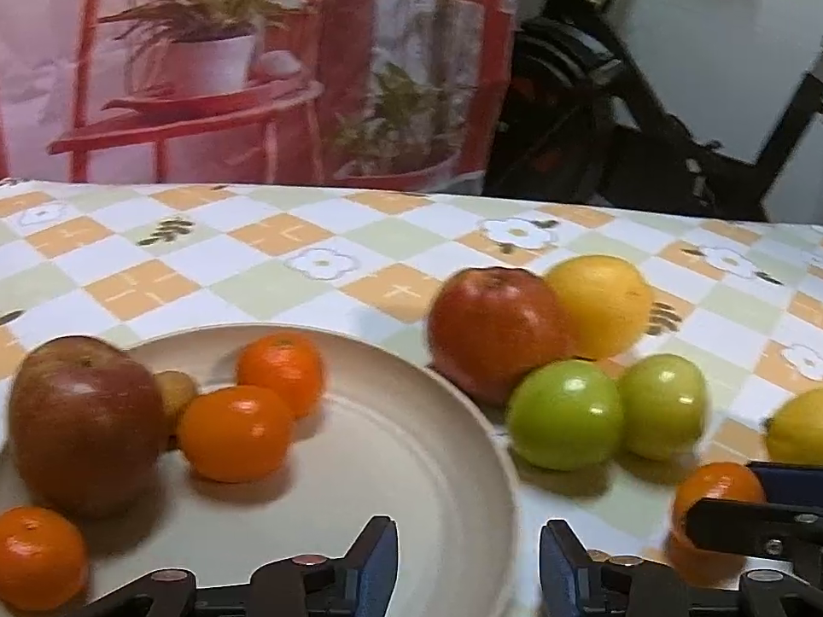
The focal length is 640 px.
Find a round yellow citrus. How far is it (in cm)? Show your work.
Location: (604, 293)
Edges: (587, 255), (625, 350)
Size in pixels = √((625 - 587)² + (350 - 255)²) = 102 px
Physical size ≈ 5.2 cm
Distance from the camera = focal length · physical size / size in pixels = 640 · 5.2 / 102 = 32.6 cm
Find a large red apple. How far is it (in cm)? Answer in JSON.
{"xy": [86, 416], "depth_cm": 18.1}
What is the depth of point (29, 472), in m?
0.176
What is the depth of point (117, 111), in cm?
69.2
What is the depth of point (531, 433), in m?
0.255
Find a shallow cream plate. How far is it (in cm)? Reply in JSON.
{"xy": [394, 446], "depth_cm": 26.2}
